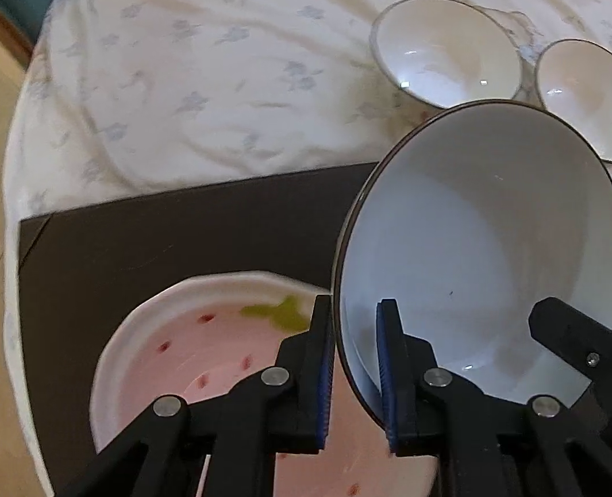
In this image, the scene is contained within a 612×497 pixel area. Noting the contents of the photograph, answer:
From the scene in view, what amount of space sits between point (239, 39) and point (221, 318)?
236mm

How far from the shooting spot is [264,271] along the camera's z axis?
0.231 m

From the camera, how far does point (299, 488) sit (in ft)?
0.599

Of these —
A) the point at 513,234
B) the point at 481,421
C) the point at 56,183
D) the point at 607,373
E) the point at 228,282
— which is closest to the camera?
the point at 481,421

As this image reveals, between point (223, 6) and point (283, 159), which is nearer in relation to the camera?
point (283, 159)

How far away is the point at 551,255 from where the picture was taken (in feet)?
0.402

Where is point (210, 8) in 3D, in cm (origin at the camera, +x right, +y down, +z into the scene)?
(-10.3, -23.0, 28.1)

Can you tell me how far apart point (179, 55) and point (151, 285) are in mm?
203

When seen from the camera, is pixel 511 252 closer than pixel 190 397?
Yes

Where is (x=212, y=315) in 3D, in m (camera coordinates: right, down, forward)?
(-0.054, 0.038, 0.194)

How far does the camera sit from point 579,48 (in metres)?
0.190

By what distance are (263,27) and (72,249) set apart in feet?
0.824

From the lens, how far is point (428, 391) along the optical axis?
7.2 centimetres

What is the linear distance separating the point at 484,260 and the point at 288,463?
164 mm

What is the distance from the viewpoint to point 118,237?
24.2 cm

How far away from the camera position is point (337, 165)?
9.55 inches

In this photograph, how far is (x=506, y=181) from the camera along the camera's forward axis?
0.117 metres

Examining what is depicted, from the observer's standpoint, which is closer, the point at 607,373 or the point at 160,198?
the point at 607,373

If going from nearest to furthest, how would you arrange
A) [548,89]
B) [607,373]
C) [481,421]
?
[481,421] < [607,373] < [548,89]

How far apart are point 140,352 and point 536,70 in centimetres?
32.8

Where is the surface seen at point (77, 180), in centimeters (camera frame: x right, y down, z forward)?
(-19.9, -5.3, 25.4)

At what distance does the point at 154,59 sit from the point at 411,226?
0.288 m

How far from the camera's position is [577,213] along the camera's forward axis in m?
0.109
